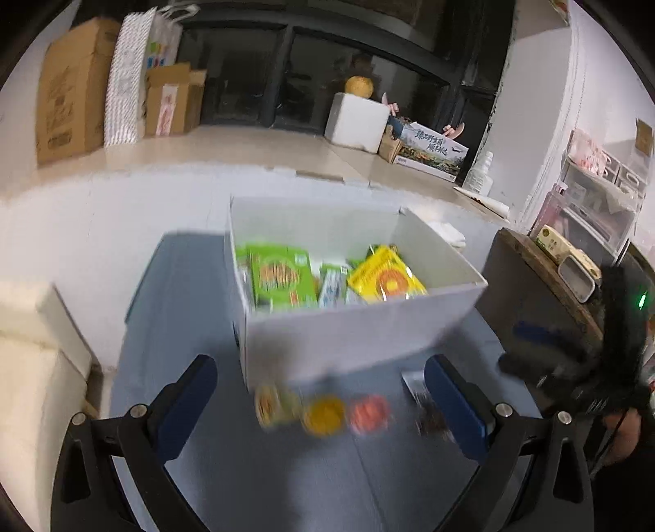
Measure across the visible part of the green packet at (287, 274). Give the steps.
Actual span ≈ 7.5 cm
Edge pixels: (252, 280), (311, 271)
Span in pixels = sqrt((311 - 252)^2 + (280 - 271)^2) = 60 px
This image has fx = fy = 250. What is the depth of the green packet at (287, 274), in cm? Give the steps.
Depth = focal length * actual span / span in pixels = 250 * 7.5 / 60 = 31.2 cm
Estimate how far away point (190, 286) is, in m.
0.314
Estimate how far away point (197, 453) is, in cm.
16.5
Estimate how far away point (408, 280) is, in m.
0.352
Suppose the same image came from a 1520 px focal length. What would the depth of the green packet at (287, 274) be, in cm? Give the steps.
Depth = focal length * actual span / span in pixels = 1520 * 7.5 / 60 = 190.0 cm
